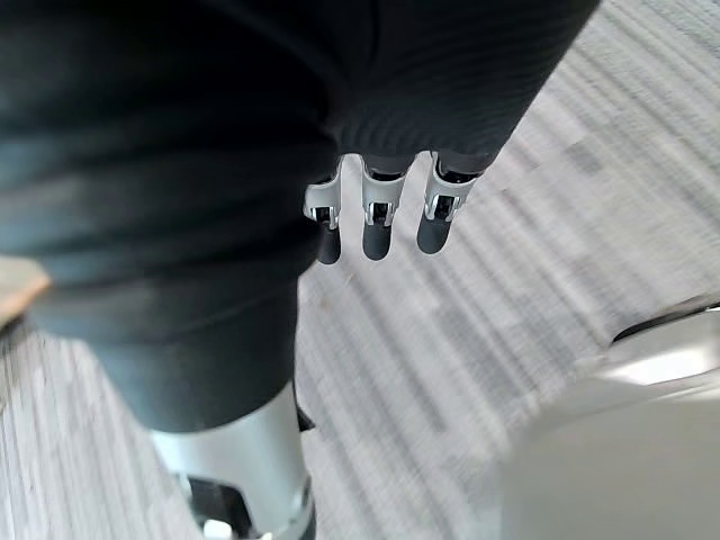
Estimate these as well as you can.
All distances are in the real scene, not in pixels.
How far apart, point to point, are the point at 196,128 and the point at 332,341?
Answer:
639 millimeters
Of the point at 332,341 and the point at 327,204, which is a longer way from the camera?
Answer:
The point at 332,341
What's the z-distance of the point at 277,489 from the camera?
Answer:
66 millimeters
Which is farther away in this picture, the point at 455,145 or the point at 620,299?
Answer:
The point at 620,299
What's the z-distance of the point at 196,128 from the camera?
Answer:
43 millimeters
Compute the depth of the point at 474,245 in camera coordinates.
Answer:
598 millimeters
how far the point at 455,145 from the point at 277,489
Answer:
88 millimeters
